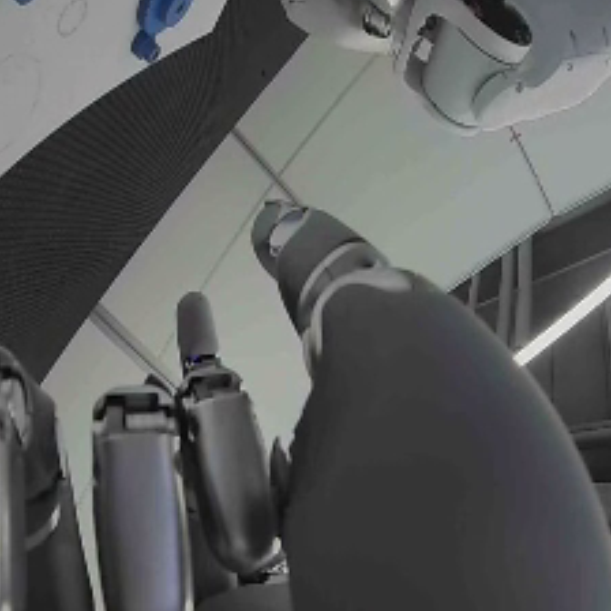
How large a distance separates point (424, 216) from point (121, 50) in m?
1.62

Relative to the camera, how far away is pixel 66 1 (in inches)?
6.63

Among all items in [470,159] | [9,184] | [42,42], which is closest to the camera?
[42,42]

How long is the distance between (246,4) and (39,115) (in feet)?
1.24

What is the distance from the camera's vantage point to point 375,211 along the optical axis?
1765mm

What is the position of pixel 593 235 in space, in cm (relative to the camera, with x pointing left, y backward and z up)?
(-318.1, -339.9, 72.1)

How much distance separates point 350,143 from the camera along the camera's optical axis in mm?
1688

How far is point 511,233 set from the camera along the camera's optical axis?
1629 mm

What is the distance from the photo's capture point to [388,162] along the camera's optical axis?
167.2cm

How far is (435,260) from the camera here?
5.865 feet

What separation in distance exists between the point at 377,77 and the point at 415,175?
0.40 meters

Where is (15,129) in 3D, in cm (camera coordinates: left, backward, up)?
(19.5, -19.8, 10.3)

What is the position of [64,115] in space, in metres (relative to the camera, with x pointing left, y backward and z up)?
(0.193, -0.252, 0.130)

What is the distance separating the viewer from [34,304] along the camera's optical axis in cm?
43.8

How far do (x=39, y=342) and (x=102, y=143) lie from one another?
14.39 inches

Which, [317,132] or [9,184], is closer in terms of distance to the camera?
[9,184]

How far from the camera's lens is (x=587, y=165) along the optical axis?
1.38m

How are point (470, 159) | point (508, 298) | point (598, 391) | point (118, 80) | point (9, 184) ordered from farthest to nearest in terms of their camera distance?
point (508, 298) → point (598, 391) → point (470, 159) → point (118, 80) → point (9, 184)

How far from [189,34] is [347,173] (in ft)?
4.64

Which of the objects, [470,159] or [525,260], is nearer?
[470,159]

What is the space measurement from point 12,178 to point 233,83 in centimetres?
61.5

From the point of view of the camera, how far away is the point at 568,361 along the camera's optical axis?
2.48 m

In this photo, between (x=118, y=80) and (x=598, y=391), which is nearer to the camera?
(x=118, y=80)
